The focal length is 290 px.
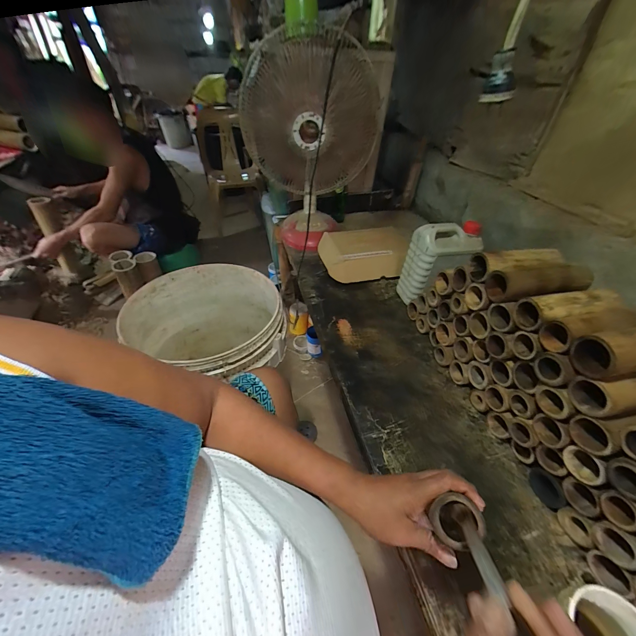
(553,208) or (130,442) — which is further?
(553,208)

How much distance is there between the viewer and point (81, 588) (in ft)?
0.524

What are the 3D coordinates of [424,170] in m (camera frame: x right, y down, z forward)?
(0.487, -0.676, 1.325)

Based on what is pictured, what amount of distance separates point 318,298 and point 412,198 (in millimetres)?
843

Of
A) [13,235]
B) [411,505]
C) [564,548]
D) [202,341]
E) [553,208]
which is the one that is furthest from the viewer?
[13,235]

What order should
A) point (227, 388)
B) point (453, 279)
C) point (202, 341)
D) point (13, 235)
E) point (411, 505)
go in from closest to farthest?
point (411, 505) < point (227, 388) < point (453, 279) < point (202, 341) < point (13, 235)

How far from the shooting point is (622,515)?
38.6 centimetres

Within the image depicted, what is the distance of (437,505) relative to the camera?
325 millimetres

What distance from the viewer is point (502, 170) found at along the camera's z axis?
98.2 cm

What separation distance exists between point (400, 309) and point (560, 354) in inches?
17.64

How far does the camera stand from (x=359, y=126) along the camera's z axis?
81.6cm

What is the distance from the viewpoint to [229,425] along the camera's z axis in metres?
0.368

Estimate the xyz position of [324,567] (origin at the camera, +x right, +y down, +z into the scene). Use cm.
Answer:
(0.6, 24.0, 27.9)

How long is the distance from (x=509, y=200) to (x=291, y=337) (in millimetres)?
1050

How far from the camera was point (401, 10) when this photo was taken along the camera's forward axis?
104.0 centimetres

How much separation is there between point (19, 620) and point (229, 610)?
0.125 meters

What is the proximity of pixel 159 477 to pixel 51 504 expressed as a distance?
65 mm

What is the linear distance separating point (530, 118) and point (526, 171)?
0.490 ft

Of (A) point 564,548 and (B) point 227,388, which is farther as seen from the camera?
(A) point 564,548

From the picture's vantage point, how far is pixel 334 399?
3.969ft

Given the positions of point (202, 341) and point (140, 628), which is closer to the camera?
point (140, 628)

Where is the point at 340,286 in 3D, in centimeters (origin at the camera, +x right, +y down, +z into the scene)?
(7.0, -10.0, 92.1)

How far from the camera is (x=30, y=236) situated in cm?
164.8
